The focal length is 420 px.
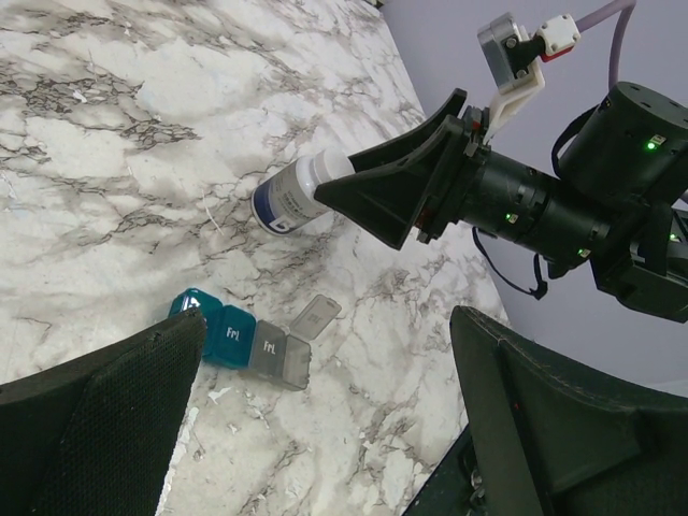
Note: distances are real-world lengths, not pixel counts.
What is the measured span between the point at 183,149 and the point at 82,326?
161 mm

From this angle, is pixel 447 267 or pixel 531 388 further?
pixel 447 267

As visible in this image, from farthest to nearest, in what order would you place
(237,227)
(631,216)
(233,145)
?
(233,145) > (237,227) > (631,216)

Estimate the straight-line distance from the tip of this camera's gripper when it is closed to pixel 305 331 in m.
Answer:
0.186

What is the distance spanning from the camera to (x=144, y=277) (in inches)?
10.85

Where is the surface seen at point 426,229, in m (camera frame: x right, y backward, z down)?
(0.058, -0.315, -0.026)

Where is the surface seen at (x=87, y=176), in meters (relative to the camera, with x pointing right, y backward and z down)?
(-0.168, -0.269, -0.056)

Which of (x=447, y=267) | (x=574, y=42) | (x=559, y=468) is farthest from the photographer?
(x=447, y=267)

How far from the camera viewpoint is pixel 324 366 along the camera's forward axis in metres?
0.374

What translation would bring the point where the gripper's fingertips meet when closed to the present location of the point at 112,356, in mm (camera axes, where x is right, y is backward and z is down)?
(-47, 52, 3)

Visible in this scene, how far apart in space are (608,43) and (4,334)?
845mm

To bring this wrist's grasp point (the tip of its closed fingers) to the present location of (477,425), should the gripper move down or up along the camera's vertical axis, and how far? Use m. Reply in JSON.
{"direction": "down", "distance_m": 0.029}

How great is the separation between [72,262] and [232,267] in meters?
0.114

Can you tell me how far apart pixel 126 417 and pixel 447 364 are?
496 mm

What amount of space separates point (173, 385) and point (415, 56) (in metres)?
0.874

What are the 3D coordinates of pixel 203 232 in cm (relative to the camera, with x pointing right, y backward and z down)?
(-11.1, -32.3, -2.4)

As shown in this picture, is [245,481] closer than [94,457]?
No

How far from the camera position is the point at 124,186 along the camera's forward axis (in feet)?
0.938

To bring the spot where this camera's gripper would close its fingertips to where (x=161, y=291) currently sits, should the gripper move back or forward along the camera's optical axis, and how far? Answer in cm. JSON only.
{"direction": "forward", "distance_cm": 13.3}

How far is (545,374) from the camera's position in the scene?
8.5 cm

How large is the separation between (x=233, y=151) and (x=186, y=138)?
46 mm

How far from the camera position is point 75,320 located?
0.236 m

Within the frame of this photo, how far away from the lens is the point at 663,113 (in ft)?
0.799

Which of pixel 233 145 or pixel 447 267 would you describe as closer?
pixel 233 145

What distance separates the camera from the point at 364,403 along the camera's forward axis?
0.399m

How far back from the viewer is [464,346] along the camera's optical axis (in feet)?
0.438

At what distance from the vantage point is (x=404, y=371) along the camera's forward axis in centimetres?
46.8
